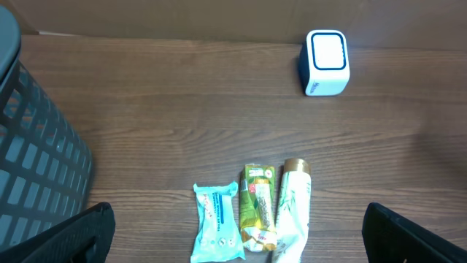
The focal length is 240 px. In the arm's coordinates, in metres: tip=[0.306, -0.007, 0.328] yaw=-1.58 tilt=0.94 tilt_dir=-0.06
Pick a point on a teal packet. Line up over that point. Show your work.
Teal packet: pixel (217, 248)
Going straight down, the gripper lands at: (217, 245)
Error right in the picture ≈ 0.000 m
Error up in the picture ≈ -0.004 m
Picture right, in the arm's axes = (cos(yaw), sin(yaw)) = (cos(-1.58), sin(-1.58)) = (-0.009, -1.000)
Picture up, in the arm's axes = (-sin(yaw), cos(yaw)) = (1.000, -0.009)
Move = error right × picture right + error up × picture up = 0.000 × (-0.009, -1.000) + (-0.004) × (1.000, -0.009) = (-0.004, 0.000) m
Target = tip + move = (0.306, -0.007) + (-0.004, 0.000) = (0.302, -0.007) m
Length of the move = √((-0.004)² + 0.000²) = 0.004 m
Already lined up (within 0.02 m)? 0.004 < 0.02, so yes
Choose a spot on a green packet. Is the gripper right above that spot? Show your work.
Green packet: pixel (258, 175)
Going straight down, the gripper lands at: (217, 245)
Error right in the picture ≈ 0.063 m
Error up in the picture ≈ 0.107 m
Picture right, in the arm's axes = (cos(yaw), sin(yaw)) = (cos(-1.58), sin(-1.58)) = (-0.009, -1.000)
Picture up, in the arm's axes = (-sin(yaw), cos(yaw)) = (1.000, -0.009)
Move = error right × picture right + error up × picture up = 0.063 × (-0.009, -1.000) + 0.107 × (1.000, -0.009) = (0.106, -0.064) m
Target = tip + move = (0.306, -0.007) + (0.106, -0.064) = (0.412, -0.071) m
Length of the move = √(0.106² + (-0.064)²) = 0.124 m
Lined up (within 0.02 m)? 0.124 ≥ 0.02, so no
